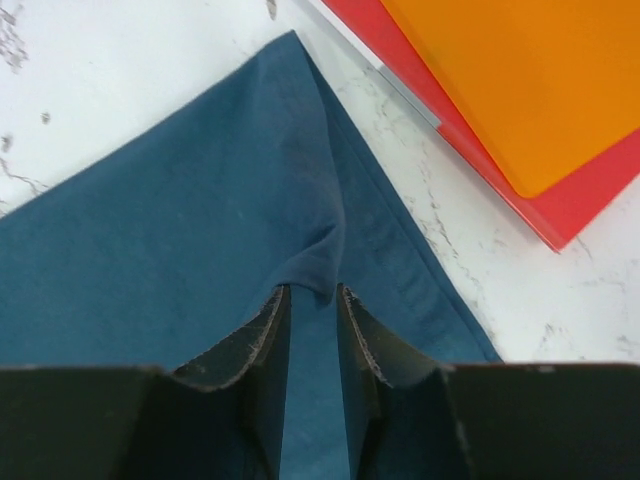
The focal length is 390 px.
estimated depth of point (169, 273) (inches):
8.4
range offset point (555, 265) behind point (119, 385) (inches):
7.0
depth reading for point (249, 67) (inches):
8.3
estimated depth of point (410, 302) (inches):
8.3
point (148, 223) ↔ point (169, 273) distance (inches):
1.2
depth reading for point (69, 264) (inches):
8.4
distance point (119, 385) to point (69, 264) (inches):
8.5
